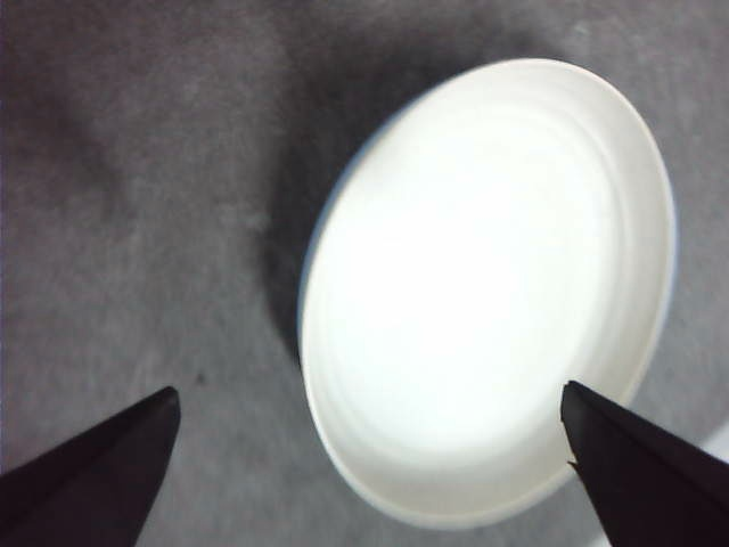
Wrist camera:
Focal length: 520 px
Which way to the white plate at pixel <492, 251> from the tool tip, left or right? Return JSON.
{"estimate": "right"}
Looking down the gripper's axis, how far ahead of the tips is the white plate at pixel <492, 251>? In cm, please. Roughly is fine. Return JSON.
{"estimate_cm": 12}
